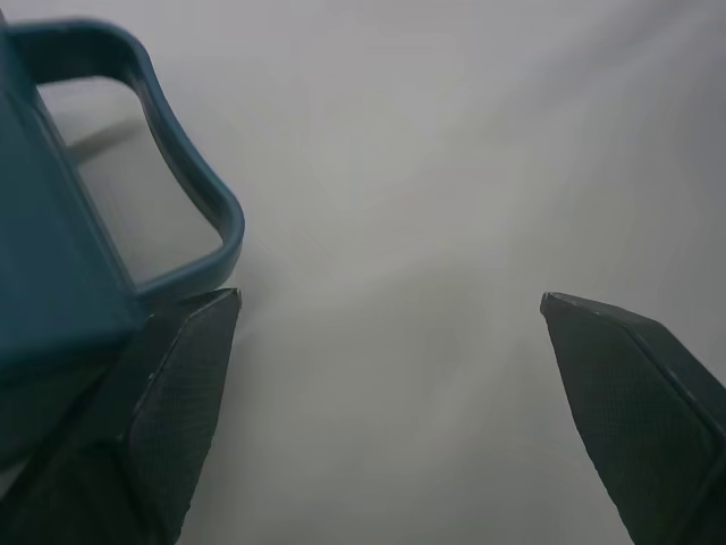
Is the point at (724, 446) at a shallower depth than the point at (79, 244)? Reply YES or NO.
YES
Is the point at (20, 58) at a shallower depth than the point at (626, 506)? Reply YES or NO.
NO
Straight-line distance, the point at (638, 337) to the point at (15, 260)? Tell me briefly.
Straight-line distance, the point at (638, 337) to the point at (15, 260): 0.099 meters.
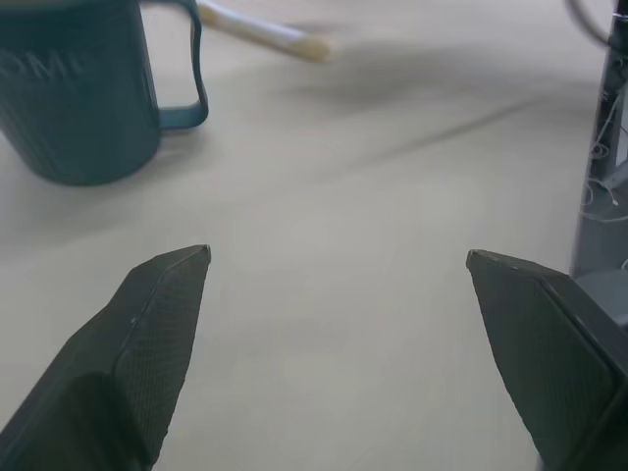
Is the point at (109, 183) at a shallower depth than the point at (163, 421)? Reply YES or NO.
NO
Is the point at (174, 133) at a shallower depth than the point at (529, 327)? Reply YES or NO.
NO
Straight-line distance, the point at (109, 183) to the point at (506, 359)? Tell me briefly.
Straight-line distance, the point at (109, 183) to the point at (506, 359): 0.213 meters.
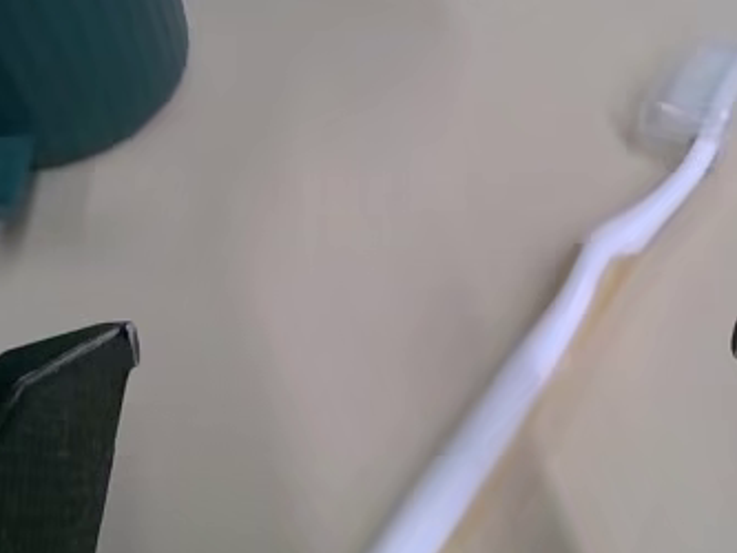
Is the point at (67, 445) at a shallower depth than the point at (696, 197)? Reply YES or NO.
YES
Straight-line distance, the point at (144, 49) to the point at (563, 268)? Tell me briefly.
Straight-line distance, the point at (144, 49) to the point at (563, 268): 0.095 meters.
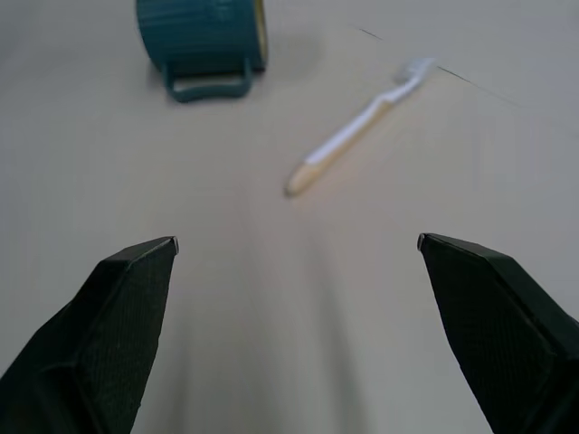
Is the point at (355, 389) at a shallower depth than the point at (350, 256)? Reply YES or NO.
YES
Straight-line distance, the point at (403, 93) to the point at (528, 358)? Tell me briefly.
Straight-line distance, the point at (403, 93) to the point at (528, 358): 0.251 meters.
